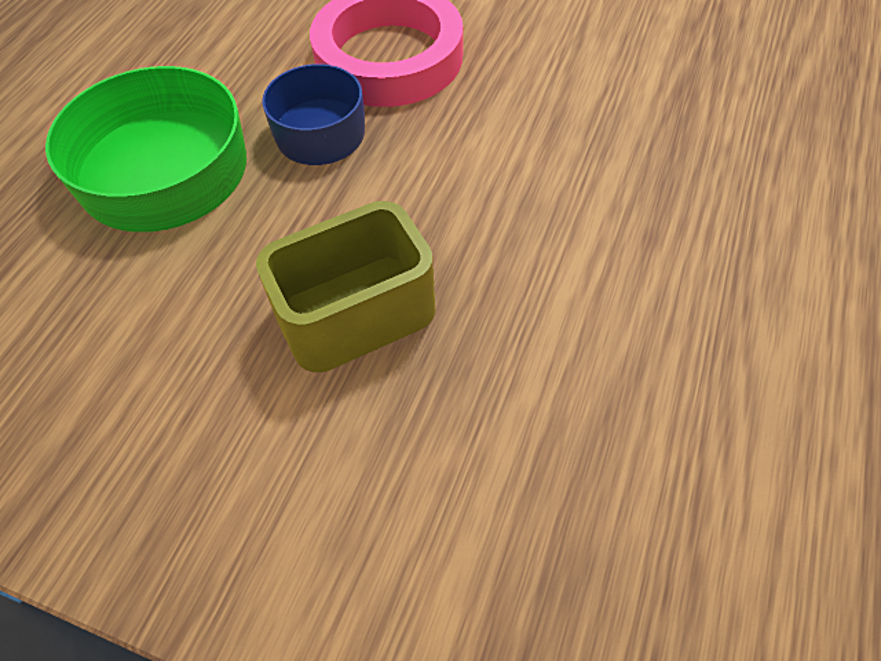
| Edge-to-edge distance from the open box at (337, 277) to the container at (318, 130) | 3.3 in |
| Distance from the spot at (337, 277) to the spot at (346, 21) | 8.9 in |
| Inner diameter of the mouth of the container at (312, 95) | 2.4 in |
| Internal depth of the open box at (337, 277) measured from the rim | 1.6 in |
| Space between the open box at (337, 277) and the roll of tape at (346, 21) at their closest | 5.1 in |
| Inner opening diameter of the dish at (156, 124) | 4.4 in |
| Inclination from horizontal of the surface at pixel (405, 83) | 89 deg |
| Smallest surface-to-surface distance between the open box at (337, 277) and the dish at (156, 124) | 3.2 in |
